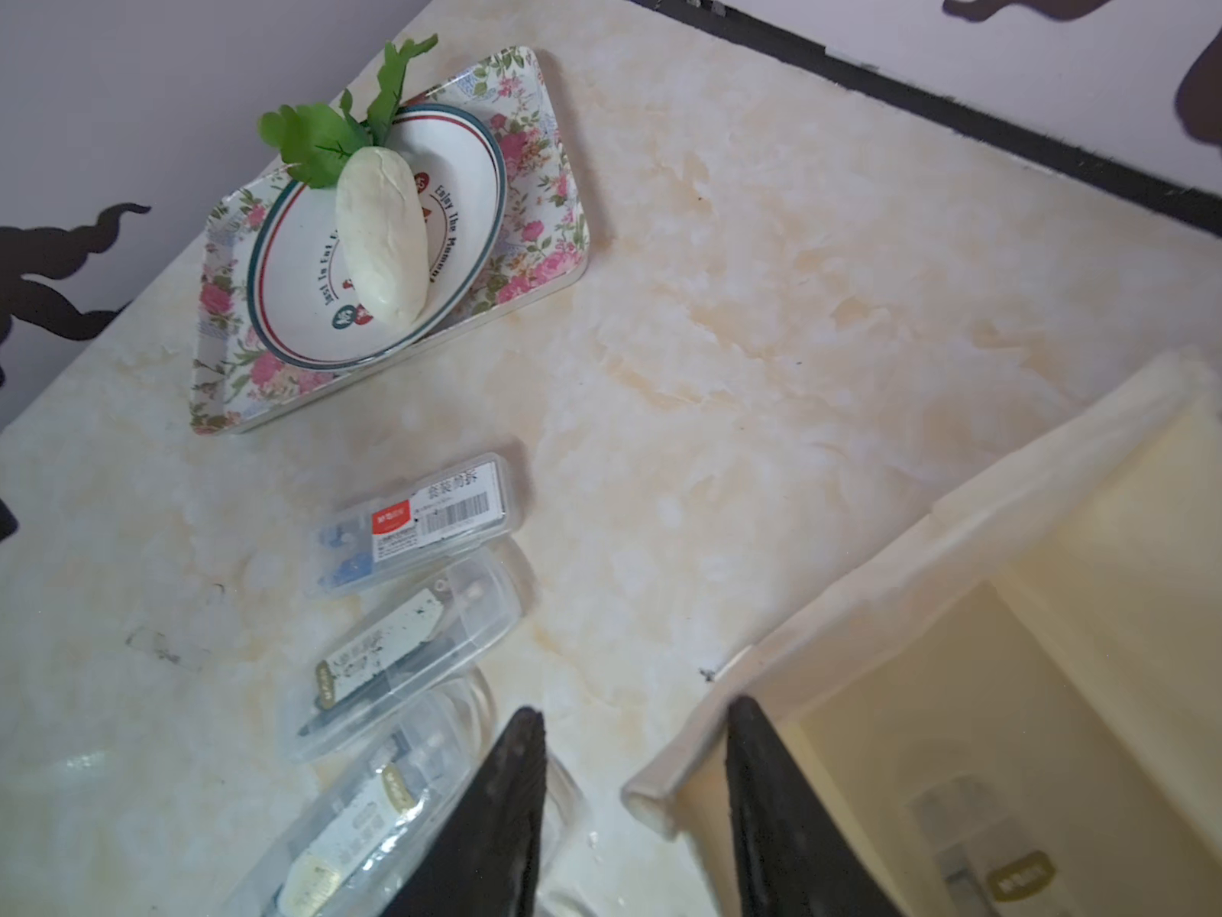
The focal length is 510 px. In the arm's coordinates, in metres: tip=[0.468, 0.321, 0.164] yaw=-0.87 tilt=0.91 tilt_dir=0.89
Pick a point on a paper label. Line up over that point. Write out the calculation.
Paper label: pixel (350, 666)
Where the gripper would land: (717, 709)
Gap right in the image ~ -0.177 m
Gap up in the image ~ 0.015 m
Image right, in the arm's axes = (cos(yaw), sin(yaw)) = (cos(-0.87), sin(-0.87)) = (0.645, -0.764)
Image up, in the arm's axes = (-sin(yaw), cos(yaw)) = (0.764, 0.645)
Move = gap right * image right + gap up * image up = -0.177 * (0.645, -0.764) + 0.015 * (0.764, 0.645) = (-0.103, 0.145) m
Goal = tip + move = (0.468, 0.321) + (-0.103, 0.145) = (0.365, 0.466) m
Distance to move = sqrt((-0.103)**2 + 0.145**2) = 0.178 m
Already lined up (within 0.02 m)? 0.178 >= 0.02, so no
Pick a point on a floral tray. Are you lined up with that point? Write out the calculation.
Floral tray: pixel (249, 387)
Where the gripper would land: (717, 709)
Gap right in the image ~ -0.316 m
Gap up in the image ~ 0.184 m
Image right, in the arm's axes = (cos(yaw), sin(yaw)) = (cos(-0.87), sin(-0.87)) = (0.645, -0.764)
Image up, in the arm's axes = (-sin(yaw), cos(yaw)) = (0.764, 0.645)
Move = gap right * image right + gap up * image up = -0.316 * (0.645, -0.764) + 0.184 * (0.764, 0.645) = (-0.063, 0.360) m
Goal = tip + move = (0.468, 0.321) + (-0.063, 0.360) = (0.405, 0.681) m
Distance to move = sqrt((-0.063)**2 + 0.360**2) = 0.365 m
Lined up (within 0.02 m)? 0.365 >= 0.02, so no
